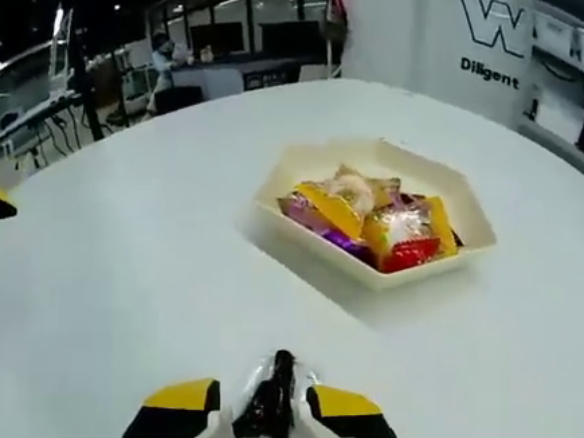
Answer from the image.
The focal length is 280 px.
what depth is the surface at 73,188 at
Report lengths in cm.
Somewhere near 32.9 cm.
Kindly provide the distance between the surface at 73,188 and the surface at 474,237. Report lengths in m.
Roughly 0.497 m in a straight line.
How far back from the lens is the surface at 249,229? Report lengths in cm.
Its depth is about 24.0 cm.
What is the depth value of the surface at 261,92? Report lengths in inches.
Around 29.4 in.
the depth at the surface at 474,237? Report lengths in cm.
Estimated at 20.8 cm.
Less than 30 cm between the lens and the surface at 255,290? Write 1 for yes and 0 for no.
1
